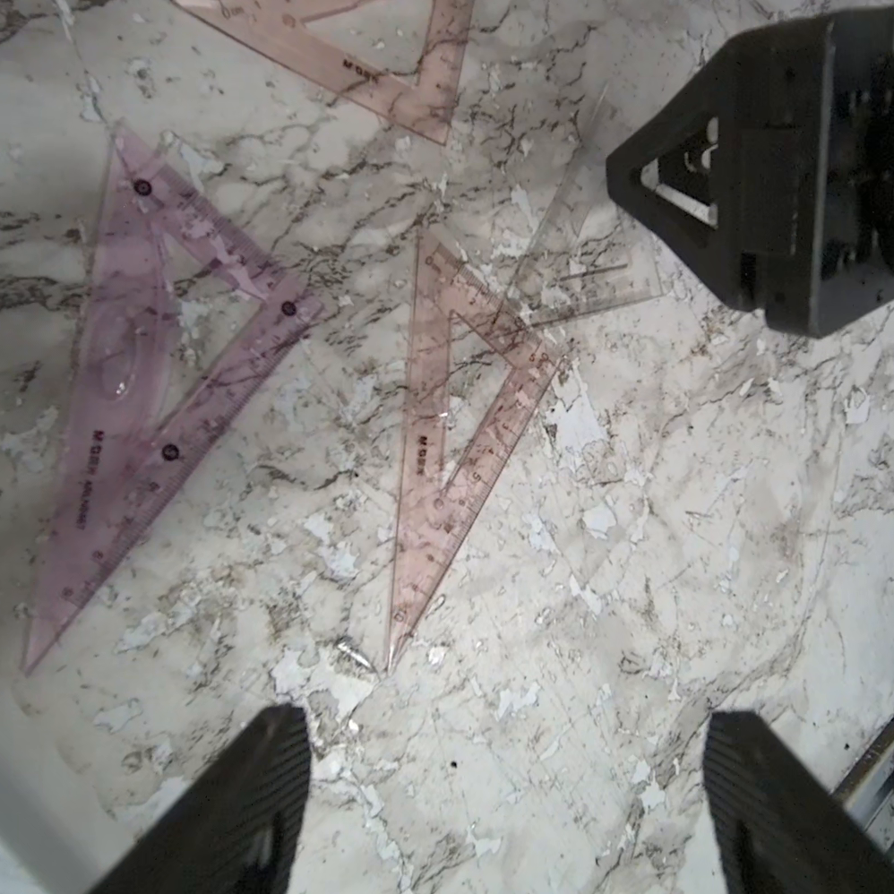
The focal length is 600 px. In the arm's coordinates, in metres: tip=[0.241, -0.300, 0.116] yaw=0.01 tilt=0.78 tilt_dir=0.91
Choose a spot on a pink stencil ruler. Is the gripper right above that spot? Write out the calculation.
Pink stencil ruler: pixel (130, 454)
Where the gripper would land: (326, 610)
Offset right in the image ≈ -0.054 m
Offset up in the image ≈ 0.044 m
Image right, in the arm's axes = (cos(yaw), sin(yaw)) = (cos(0.01), sin(0.01)) = (1.000, 0.010)
Image up, in the arm's axes = (-sin(yaw), cos(yaw)) = (-0.010, 1.000)
Move = offset right × image right + offset up × image up = -0.054 × (1.000, 0.010) + 0.044 × (-0.010, 1.000) = (-0.054, 0.043) m
Target = tip + move = (0.241, -0.300) + (-0.054, 0.043) = (0.187, -0.257) m
Length of the move = √((-0.054)² + 0.043²) = 0.069 m
Lined up (within 0.02 m)? 0.069 ≥ 0.02, so no
